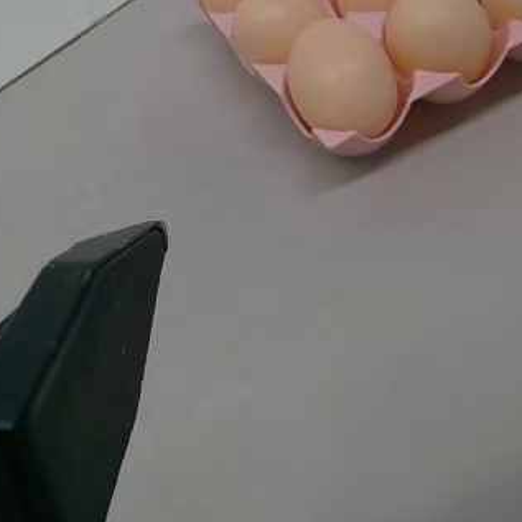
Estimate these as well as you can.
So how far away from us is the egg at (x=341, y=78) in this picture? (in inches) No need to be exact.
approximately 9 inches
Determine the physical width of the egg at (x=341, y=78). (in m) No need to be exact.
approximately 0.04 metres
